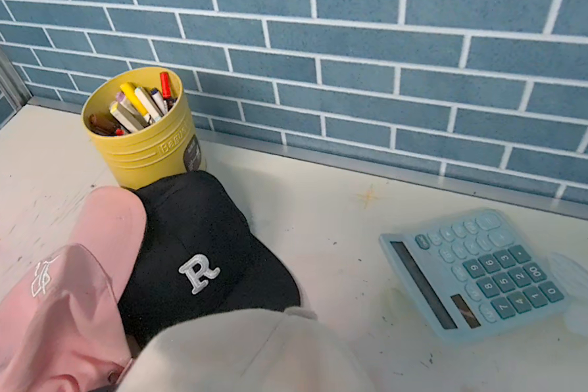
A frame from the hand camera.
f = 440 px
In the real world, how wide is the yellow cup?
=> approx. 0.110 m
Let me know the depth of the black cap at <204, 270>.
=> approx. 0.445 m
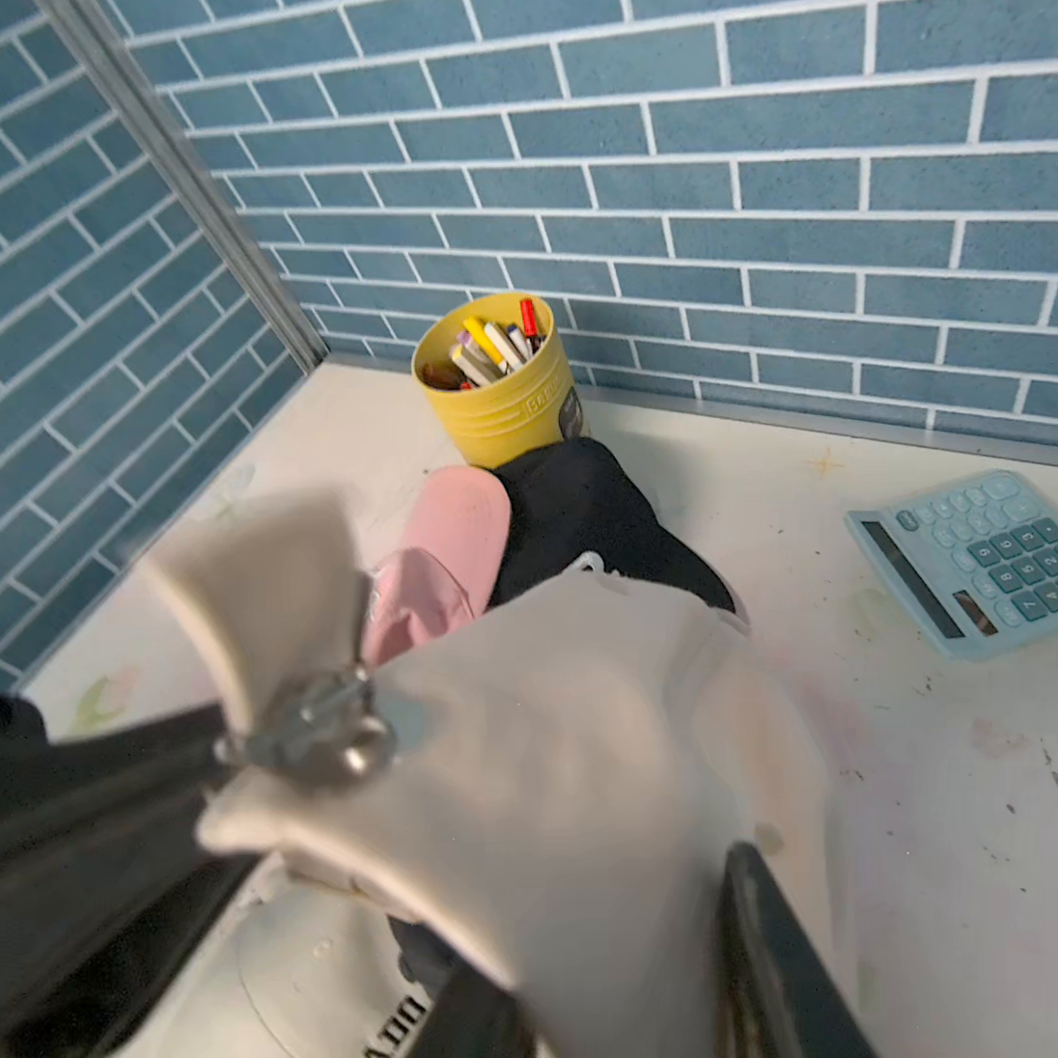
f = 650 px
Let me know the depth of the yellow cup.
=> approx. 0.496 m
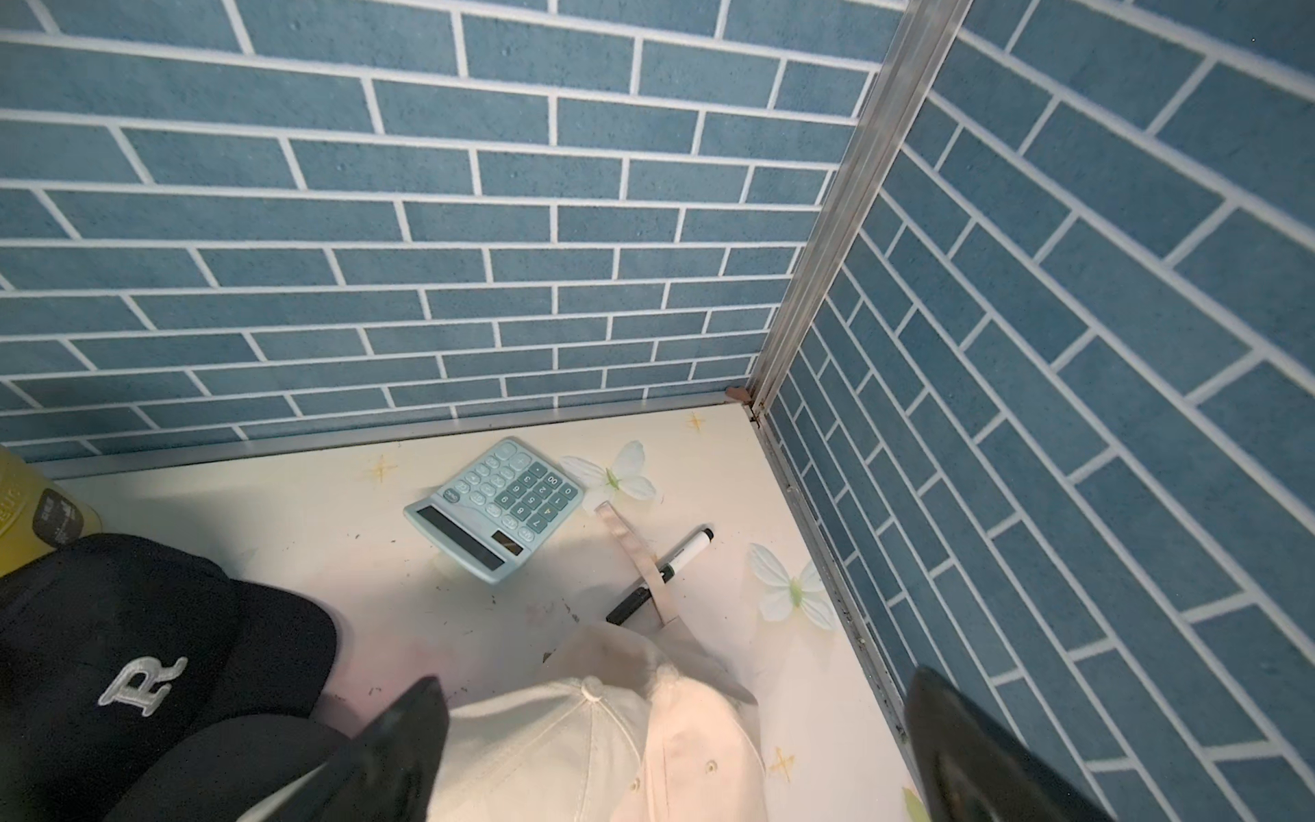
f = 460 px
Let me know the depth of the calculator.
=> approx. 0.493 m
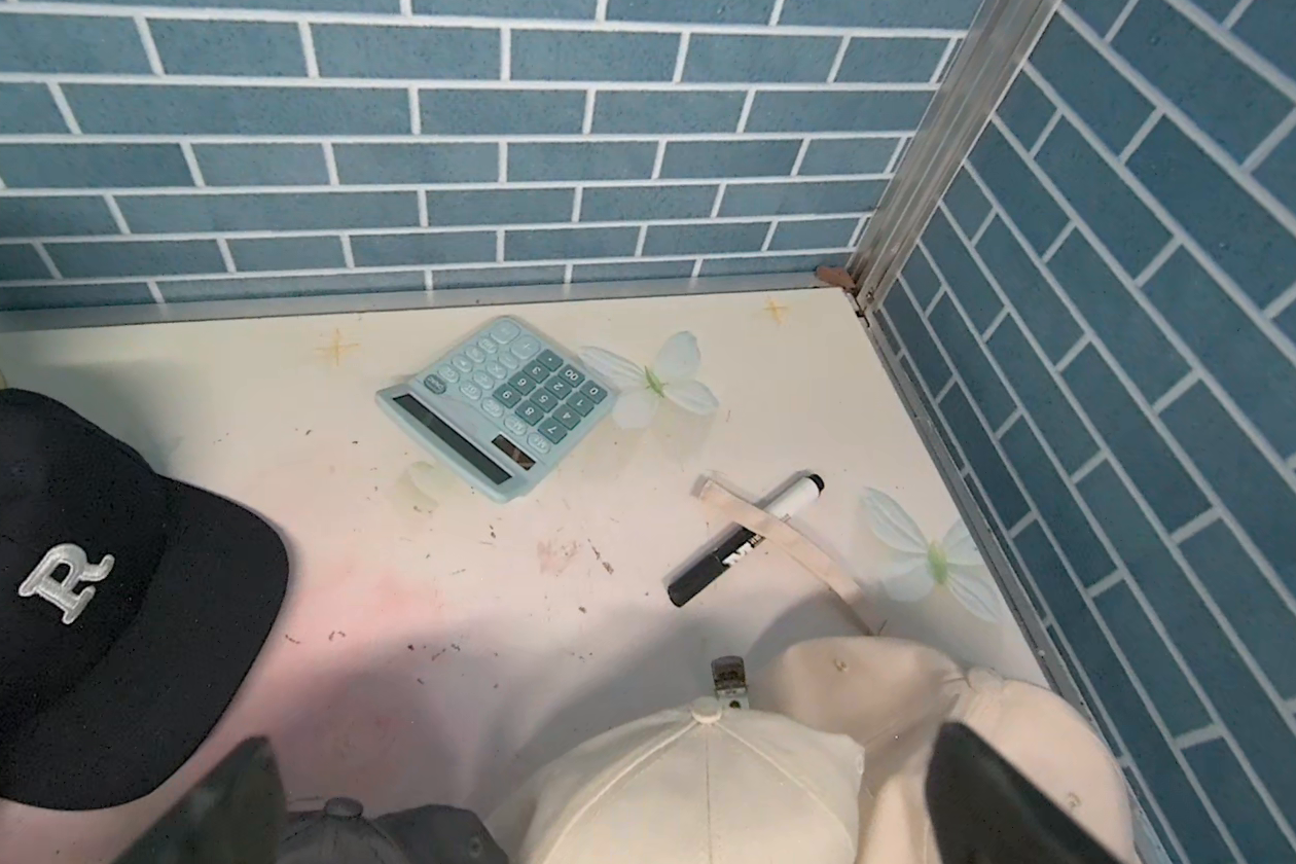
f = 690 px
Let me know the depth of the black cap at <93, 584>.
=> approx. 0.369 m
